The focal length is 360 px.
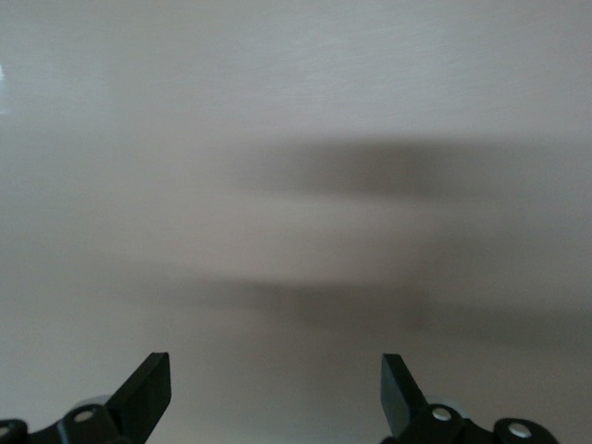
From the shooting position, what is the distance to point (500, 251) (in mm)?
195

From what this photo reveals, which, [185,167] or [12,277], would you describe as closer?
[185,167]

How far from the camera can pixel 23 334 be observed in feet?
0.981

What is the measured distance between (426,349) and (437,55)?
0.168 metres

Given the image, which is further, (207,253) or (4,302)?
(4,302)

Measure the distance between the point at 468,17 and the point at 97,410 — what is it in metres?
0.215

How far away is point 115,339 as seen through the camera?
0.912 feet

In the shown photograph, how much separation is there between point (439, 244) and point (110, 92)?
215mm

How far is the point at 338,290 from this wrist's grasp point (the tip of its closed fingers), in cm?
7.2

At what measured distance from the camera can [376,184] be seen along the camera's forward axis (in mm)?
199

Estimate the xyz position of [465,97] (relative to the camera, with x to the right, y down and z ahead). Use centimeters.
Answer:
(8.3, -6.4, 17.6)

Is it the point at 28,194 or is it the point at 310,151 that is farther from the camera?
the point at 28,194

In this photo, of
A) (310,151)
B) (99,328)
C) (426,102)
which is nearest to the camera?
(426,102)

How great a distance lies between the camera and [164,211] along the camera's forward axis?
233 mm

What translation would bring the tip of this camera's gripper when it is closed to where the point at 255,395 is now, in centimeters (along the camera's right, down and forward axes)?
(-2.2, 6.3, 10.0)

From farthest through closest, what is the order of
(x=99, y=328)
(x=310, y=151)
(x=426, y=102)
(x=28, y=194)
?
1. (x=99, y=328)
2. (x=28, y=194)
3. (x=310, y=151)
4. (x=426, y=102)

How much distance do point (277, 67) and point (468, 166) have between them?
0.114 m

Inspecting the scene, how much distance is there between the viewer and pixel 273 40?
18.7 centimetres

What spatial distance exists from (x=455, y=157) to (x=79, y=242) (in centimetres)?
25.5

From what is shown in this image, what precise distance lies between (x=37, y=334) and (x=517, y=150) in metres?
0.370

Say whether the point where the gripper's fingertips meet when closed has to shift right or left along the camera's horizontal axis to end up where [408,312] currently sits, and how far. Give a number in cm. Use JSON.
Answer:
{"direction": "right", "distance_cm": 7.7}

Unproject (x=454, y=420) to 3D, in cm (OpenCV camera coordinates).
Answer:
(4.4, 5.5, 10.0)

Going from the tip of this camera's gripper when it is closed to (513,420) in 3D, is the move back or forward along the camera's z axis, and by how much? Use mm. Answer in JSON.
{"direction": "back", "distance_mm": 65}

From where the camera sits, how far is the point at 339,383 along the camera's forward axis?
0.804ft

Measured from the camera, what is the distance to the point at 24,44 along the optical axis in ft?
0.717

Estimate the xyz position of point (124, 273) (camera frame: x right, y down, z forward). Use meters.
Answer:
(-0.125, 0.034, 0.256)

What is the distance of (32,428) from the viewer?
0.333 metres
